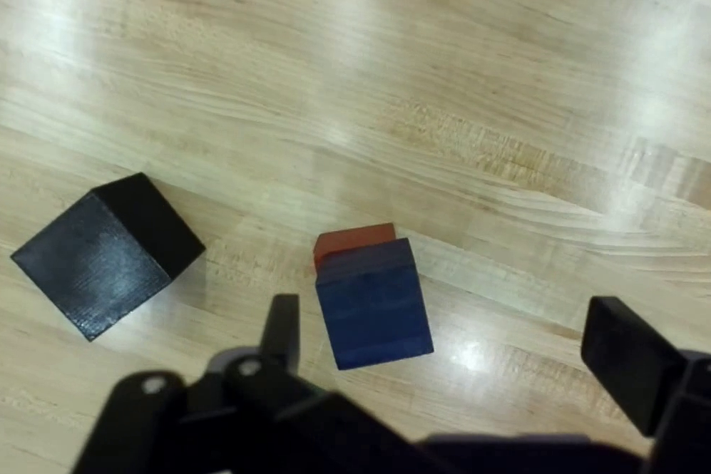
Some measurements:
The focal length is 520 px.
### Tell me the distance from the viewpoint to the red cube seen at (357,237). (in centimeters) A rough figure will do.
~33 centimeters.

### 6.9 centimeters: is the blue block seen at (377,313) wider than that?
No.

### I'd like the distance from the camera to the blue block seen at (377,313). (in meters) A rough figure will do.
~0.26 meters.

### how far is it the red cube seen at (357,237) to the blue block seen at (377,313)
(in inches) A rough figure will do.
~3 inches.

